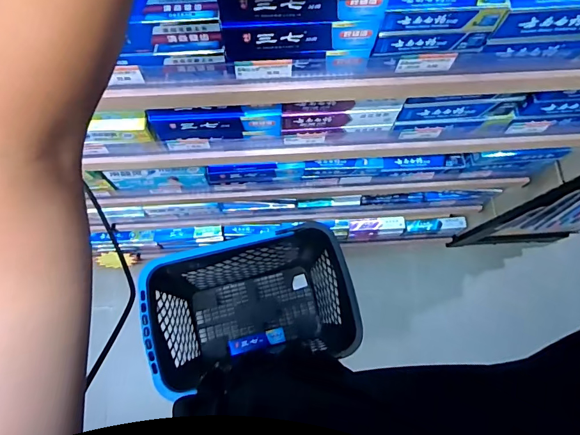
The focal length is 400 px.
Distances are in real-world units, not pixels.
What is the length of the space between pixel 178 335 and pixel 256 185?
0.617m

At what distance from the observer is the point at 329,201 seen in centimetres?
128.7

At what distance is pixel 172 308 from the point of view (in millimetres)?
1328

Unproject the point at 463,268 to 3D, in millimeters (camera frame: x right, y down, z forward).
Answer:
(803, 236, 1882)

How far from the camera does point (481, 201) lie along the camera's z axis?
1.402m

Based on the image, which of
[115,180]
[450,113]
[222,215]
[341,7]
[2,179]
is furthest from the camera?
[222,215]

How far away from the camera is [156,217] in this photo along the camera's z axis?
1.267 meters

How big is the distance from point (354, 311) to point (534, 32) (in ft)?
2.592

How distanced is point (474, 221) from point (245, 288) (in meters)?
0.902

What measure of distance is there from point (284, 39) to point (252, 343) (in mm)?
1187

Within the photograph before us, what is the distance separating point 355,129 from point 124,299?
123.0 cm

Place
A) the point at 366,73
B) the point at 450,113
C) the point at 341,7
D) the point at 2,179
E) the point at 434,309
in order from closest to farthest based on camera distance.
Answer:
the point at 2,179
the point at 341,7
the point at 366,73
the point at 450,113
the point at 434,309

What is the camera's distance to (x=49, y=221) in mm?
181

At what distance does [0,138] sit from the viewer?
0.166m

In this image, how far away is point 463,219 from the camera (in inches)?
60.63

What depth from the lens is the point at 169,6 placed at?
1.596 ft

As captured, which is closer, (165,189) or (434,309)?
(165,189)

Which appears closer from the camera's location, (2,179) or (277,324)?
(2,179)

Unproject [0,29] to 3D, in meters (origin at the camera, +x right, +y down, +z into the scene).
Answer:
(-0.115, -0.075, 0.156)

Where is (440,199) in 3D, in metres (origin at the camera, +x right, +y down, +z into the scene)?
(0.499, -0.058, 1.342)

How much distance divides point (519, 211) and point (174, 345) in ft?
3.768

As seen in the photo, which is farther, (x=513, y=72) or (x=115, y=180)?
(x=115, y=180)

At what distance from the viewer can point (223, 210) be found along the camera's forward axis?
1.272 m
